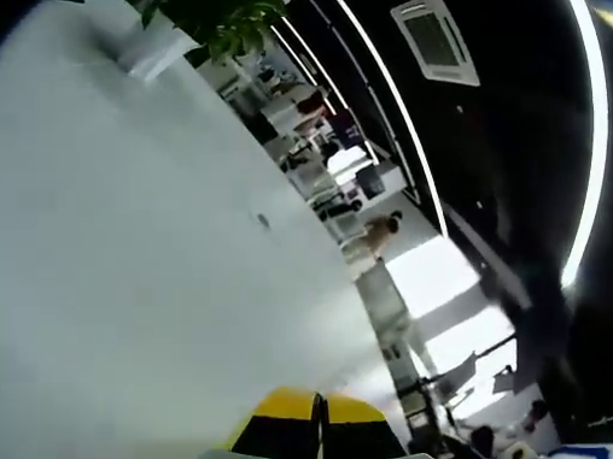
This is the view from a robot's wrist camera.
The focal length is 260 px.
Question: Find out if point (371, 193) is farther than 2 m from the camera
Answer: yep

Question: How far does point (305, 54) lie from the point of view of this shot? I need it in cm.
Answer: around 534.5 cm

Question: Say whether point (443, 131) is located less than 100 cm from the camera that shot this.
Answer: nope

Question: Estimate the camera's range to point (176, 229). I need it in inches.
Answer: around 10.8 in

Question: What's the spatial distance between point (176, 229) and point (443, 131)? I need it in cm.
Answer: around 395.5 cm

